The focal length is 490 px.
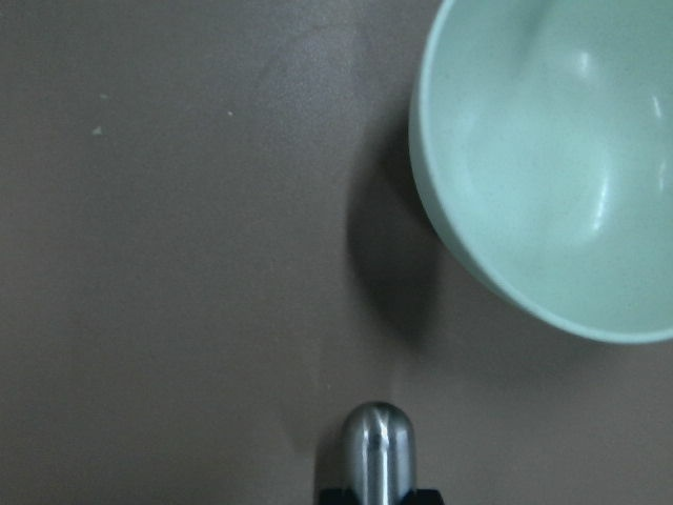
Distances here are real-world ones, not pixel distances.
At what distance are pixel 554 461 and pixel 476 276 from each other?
10.4cm

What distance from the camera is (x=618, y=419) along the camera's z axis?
0.672ft

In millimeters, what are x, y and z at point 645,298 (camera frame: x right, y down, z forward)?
(104, 16, 164)

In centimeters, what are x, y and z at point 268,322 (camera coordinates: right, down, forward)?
(-2.6, 2.6, 18.0)

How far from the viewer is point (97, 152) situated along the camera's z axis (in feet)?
0.565

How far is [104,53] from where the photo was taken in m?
0.175

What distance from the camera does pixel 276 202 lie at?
183 mm

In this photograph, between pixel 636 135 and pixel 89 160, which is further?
pixel 636 135

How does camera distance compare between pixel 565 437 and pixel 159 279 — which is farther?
pixel 565 437

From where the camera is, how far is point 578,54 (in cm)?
19.6

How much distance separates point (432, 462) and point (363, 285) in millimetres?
74

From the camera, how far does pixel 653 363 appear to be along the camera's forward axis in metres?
0.209

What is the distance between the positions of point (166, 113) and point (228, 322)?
0.262 ft

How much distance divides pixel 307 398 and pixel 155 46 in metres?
0.141

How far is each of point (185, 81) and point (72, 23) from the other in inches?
1.72

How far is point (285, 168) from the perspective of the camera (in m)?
0.184

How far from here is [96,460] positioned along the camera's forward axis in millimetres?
166

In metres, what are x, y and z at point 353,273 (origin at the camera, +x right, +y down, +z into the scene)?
(0.006, 0.009, 0.187)

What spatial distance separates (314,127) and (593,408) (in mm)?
163

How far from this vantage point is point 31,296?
166 mm
